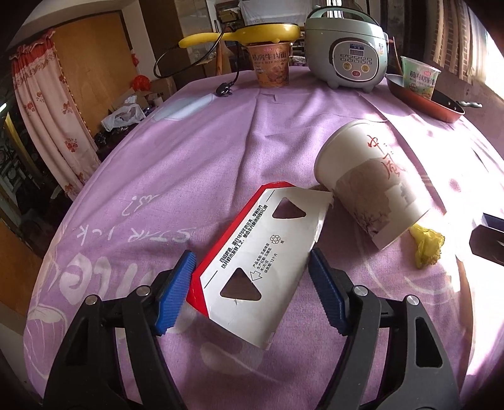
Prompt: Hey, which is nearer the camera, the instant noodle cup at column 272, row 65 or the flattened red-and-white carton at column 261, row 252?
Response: The flattened red-and-white carton

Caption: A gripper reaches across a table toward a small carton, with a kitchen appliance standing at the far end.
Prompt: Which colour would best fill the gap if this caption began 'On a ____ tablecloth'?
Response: Purple

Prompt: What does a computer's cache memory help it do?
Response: Access frequently used data faster

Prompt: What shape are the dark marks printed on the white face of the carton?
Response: Triangles

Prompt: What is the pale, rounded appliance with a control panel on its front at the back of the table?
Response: A rice cooker

